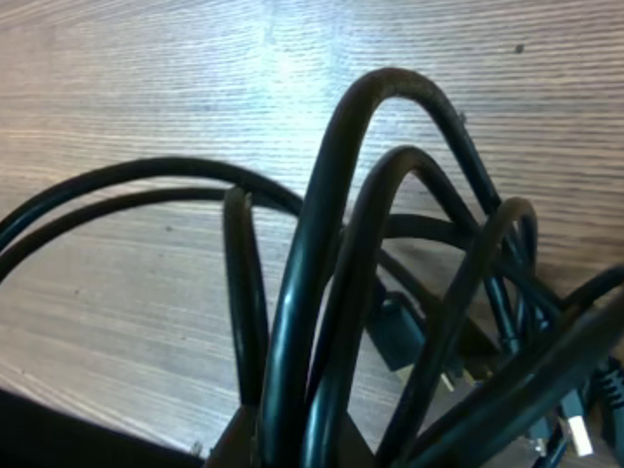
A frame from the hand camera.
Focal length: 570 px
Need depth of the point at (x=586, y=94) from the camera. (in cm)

~18.6 centimeters

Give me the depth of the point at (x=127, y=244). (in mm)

~304 millimeters

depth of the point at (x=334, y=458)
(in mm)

~74 millimeters

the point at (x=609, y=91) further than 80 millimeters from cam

yes

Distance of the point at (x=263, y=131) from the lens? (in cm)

~25.4 centimeters

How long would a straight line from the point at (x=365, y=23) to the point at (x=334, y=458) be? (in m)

~0.191 meters

